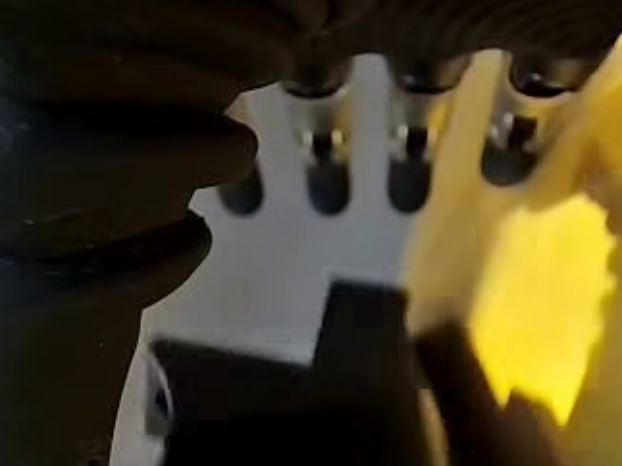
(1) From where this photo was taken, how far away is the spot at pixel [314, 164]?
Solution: Approx. 17.0 cm.
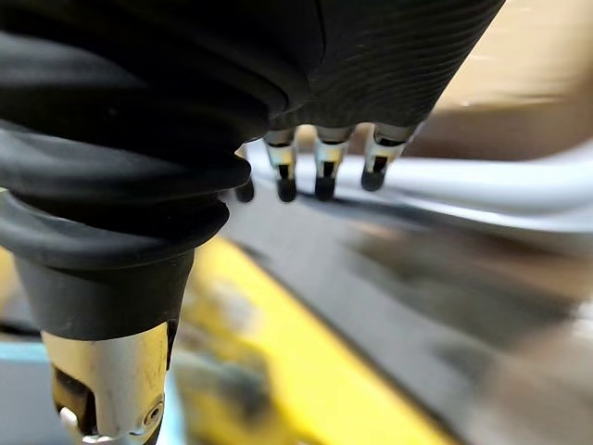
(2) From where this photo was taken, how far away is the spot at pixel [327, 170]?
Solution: Approx. 16.4 cm.
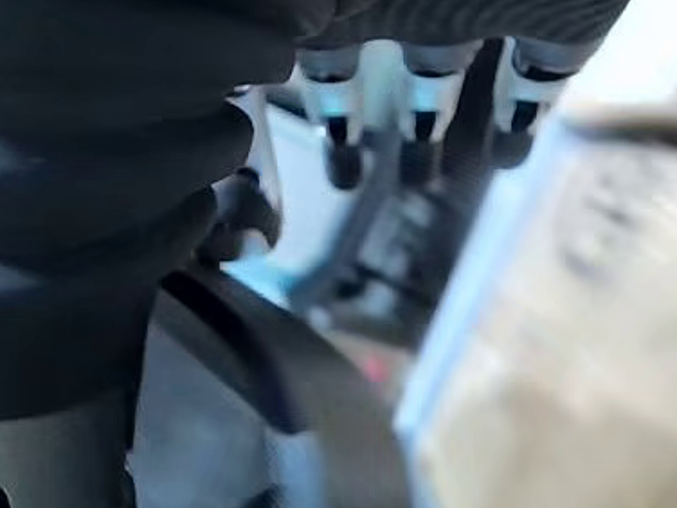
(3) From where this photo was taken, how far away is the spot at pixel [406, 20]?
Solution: Approx. 8.6 cm.
